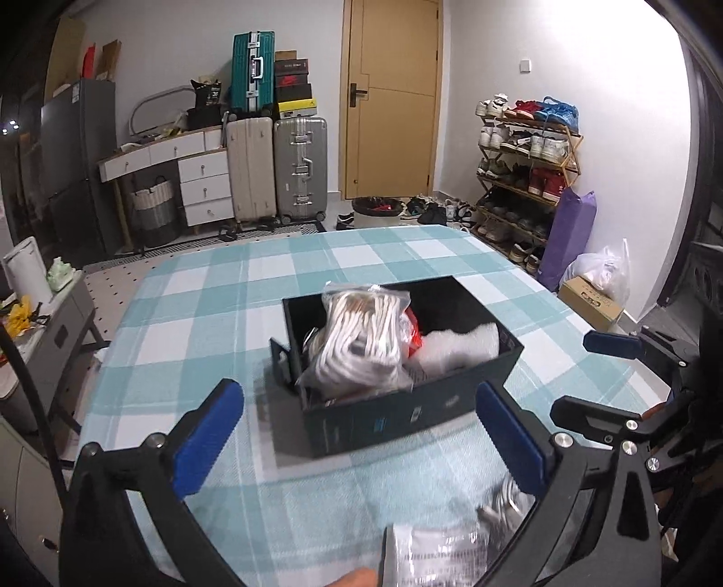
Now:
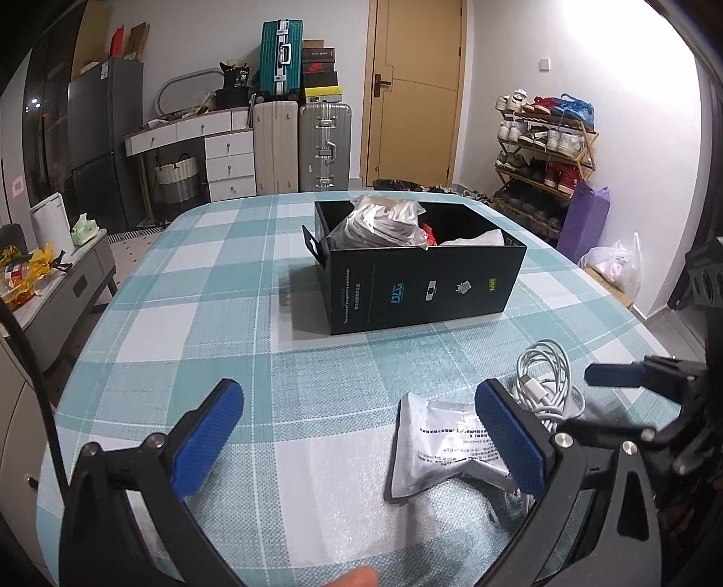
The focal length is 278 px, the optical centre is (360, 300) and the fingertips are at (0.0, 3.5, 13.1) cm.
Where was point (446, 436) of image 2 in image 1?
[429, 560]
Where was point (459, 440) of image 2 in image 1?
[441, 562]
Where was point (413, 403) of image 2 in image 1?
[398, 535]
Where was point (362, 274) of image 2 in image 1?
[340, 419]
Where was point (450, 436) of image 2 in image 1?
[432, 559]
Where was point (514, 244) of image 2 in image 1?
[508, 348]
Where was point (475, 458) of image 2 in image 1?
[453, 576]
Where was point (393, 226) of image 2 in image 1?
[371, 367]
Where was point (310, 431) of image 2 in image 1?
[305, 562]
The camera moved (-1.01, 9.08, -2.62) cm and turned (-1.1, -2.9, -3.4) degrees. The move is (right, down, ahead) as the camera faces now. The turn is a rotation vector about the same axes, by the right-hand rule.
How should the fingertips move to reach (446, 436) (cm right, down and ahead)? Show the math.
Match in image 1: (429, 560)
Lens distortion: too large to triangulate
Depth by eye ≈ 14.4 cm
Right of the camera ≈ 5.1 cm
Down from the camera ≈ 8.1 cm
Offset = (right, down, depth) - fingertips = (5.1, 8.1, 14.4) - (0.0, 3.5, 13.1) = (5.1, 4.6, 1.3) cm
Between the fingers? no
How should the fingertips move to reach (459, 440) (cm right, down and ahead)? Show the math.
Match in image 1: (441, 562)
Lens distortion: too large to triangulate
Depth by eye ≈ 14.2 cm
Right of the camera ≈ 5.9 cm
Down from the camera ≈ 8.3 cm
Offset = (right, down, depth) - fingertips = (5.9, 8.3, 14.2) - (0.0, 3.5, 13.1) = (5.9, 4.8, 1.1) cm
Between the fingers? no
